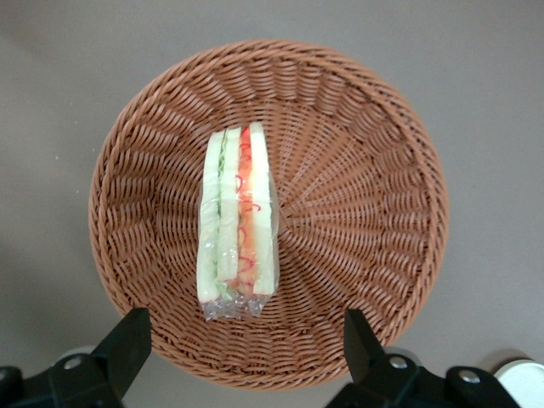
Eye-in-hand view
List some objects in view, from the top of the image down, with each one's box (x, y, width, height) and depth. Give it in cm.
- brown wicker basket: [89, 41, 359, 348], 30.4 cm
- wrapped sandwich: [196, 122, 83, 198], 20.3 cm

